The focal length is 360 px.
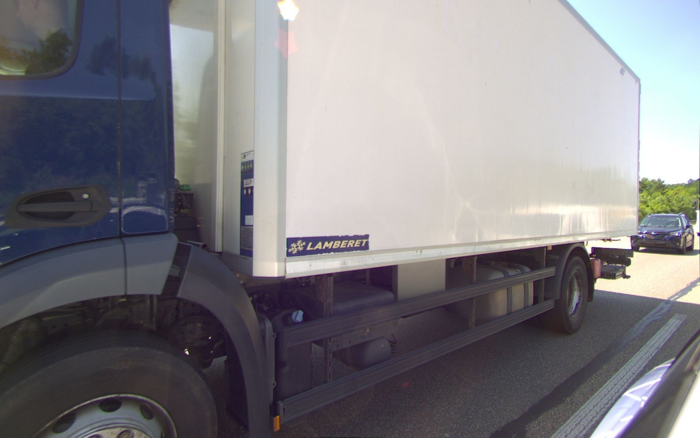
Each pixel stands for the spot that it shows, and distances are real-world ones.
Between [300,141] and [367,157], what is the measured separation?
1.33 feet

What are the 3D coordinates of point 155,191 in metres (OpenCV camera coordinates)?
(-0.81, -0.10, 1.55)

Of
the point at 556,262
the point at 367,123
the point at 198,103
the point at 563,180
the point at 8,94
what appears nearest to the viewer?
the point at 8,94

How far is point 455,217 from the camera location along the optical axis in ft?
9.34

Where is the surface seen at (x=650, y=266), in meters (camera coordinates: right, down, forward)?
(9.27, 1.51, 11.00)

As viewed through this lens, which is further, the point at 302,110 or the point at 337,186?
the point at 337,186

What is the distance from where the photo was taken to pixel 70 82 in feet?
4.52

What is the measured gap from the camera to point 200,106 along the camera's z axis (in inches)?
66.3

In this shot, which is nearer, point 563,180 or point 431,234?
point 431,234

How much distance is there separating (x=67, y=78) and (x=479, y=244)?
2.79 meters

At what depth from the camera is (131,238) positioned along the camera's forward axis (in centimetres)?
151

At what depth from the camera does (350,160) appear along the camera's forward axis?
7.00 ft

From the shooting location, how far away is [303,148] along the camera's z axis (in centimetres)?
186

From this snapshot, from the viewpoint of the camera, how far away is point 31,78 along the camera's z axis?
1.32 meters

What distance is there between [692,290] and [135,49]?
399 inches

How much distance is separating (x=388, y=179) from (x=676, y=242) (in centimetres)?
1860

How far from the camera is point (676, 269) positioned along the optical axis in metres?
10.4

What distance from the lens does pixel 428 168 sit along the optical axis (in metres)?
2.62

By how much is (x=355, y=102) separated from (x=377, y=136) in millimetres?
249

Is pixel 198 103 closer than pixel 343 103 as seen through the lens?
Yes

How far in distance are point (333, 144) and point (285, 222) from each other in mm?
476

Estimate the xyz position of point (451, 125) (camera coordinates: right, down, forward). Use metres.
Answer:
(0.82, -0.66, 2.78)

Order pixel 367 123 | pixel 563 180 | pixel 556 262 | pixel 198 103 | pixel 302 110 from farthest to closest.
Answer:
pixel 556 262, pixel 563 180, pixel 367 123, pixel 302 110, pixel 198 103
